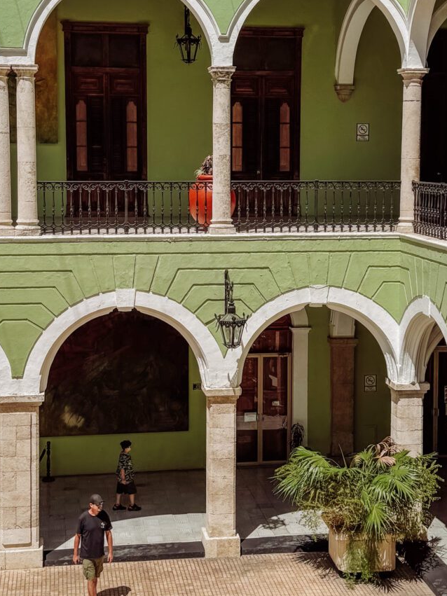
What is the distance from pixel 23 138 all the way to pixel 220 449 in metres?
4.93

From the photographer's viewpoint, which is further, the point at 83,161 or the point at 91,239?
the point at 83,161

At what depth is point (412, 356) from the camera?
1453 cm

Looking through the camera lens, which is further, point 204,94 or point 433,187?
point 204,94

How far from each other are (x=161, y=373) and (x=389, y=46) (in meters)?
6.64

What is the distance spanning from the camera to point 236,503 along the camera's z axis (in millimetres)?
16186

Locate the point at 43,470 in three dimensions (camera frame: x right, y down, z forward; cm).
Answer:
(-301, 287, 1745)

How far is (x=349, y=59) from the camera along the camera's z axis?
1682 centimetres

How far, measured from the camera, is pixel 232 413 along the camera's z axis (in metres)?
14.3

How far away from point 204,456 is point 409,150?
6.65 metres

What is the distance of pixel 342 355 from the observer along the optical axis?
59.7ft

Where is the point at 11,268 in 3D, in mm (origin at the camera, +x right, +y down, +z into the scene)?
(-2781, -386, 13690)

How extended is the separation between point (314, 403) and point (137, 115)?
5.87m

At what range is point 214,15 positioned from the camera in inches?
540

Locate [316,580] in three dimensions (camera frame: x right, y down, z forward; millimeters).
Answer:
(1199, 3645, 13535)

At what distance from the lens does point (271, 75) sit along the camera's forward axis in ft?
54.6

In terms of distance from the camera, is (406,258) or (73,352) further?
(73,352)

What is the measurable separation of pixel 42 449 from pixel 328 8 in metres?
8.68

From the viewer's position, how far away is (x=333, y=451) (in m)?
18.5

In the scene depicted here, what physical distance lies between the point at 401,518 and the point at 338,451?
5177 mm

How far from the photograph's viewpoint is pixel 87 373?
17595 millimetres
